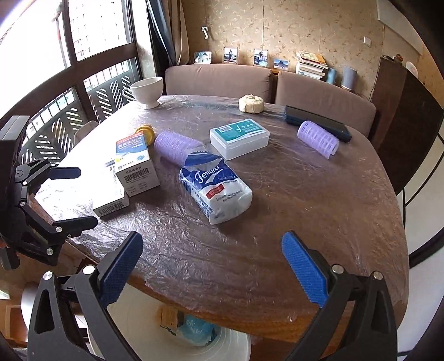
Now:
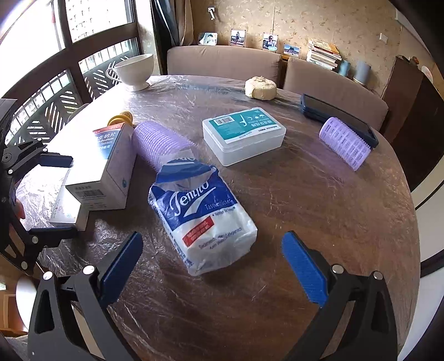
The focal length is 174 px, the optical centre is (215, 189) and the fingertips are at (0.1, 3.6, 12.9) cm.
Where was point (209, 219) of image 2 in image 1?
[221, 185]
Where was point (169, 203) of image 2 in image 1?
[195, 177]
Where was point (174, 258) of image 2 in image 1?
[197, 218]
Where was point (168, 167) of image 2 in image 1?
[191, 156]
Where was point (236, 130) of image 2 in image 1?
[234, 135]
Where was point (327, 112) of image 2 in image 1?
[304, 117]
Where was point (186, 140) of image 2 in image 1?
[199, 142]
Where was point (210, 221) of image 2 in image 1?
[221, 186]
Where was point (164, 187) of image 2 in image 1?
[189, 169]
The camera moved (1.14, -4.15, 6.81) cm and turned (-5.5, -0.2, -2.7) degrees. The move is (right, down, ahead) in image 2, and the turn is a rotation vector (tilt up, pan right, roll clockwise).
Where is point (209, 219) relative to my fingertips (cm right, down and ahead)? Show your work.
Same point in image 1: (221, 185)
Lens distortion: small
Without the rotation = (221, 185) rotated by (5.5, 0.2, 2.7) degrees = (222, 169)
Shift in y = 169 − 219 = -50 px
Pixels from centre = 169 − 189 = -20 px
Depth = (focal length × move down − pixels from centre × move ahead) ÷ shift = (174 × (-4.15) − (-20) × 6.81) ÷ (-50) = (-722.1 − (-136.2)) ÷ (-50) = -585.9 ÷ (-50) = 11.7 cm
Right of the camera = (x − centre x) × depth ÷ focal length = (209 − 215) × 11.7 ÷ 174 = -0.4 cm
Down from the camera = (y − centre y) × depth ÷ focal length = (219 − 189) × 11.7 ÷ 174 = 2.0 cm
Offset = (right, down, depth) − fingertips = (-0.4, 2.0, 11.7) − (0.1, 3.6, 12.9) = (-0.5, -1.6, -1.2) cm
Between the fingers? no
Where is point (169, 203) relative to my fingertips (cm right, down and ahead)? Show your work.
Same point in image 1: (195, 177)
Lens distortion: small
Without the rotation = (195, 177) rotated by (5.5, 0.2, 2.7) degrees = (196, 159)
Shift in y = 159 − 203 = -44 px
Pixels from centre = 159 − 189 = -30 px
Depth = (focal length × move down − pixels from centre × move ahead) ÷ shift = (174 × (-4.15) − (-30) × 6.81) ÷ (-44) = (-722.1 − (-204.3)) ÷ (-44) = -517.8 ÷ (-44) = 11.8 cm
Right of the camera = (x − centre x) × depth ÷ focal length = (169 − 215) × 11.8 ÷ 174 = -3.1 cm
Down from the camera = (y − centre y) × depth ÷ focal length = (203 − 189) × 11.8 ÷ 174 = 0.9 cm
Offset = (right, down, depth) − fingertips = (-3.1, 0.9, 11.8) − (0.1, 3.6, 12.9) = (-3.2, -2.7, -1.1) cm
Between the fingers? no
